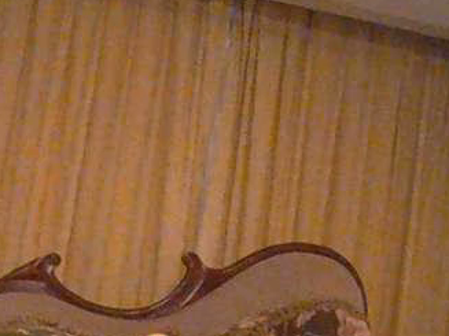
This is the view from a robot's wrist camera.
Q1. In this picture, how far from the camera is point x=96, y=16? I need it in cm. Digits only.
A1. 271.6

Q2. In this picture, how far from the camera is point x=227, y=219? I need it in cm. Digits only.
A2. 280.4

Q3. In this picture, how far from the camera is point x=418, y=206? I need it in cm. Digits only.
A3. 316.6

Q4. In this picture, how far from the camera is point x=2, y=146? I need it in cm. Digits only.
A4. 250.7

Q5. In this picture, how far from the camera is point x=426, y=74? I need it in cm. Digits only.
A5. 328.1

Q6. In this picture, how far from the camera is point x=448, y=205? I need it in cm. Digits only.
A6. 322.2

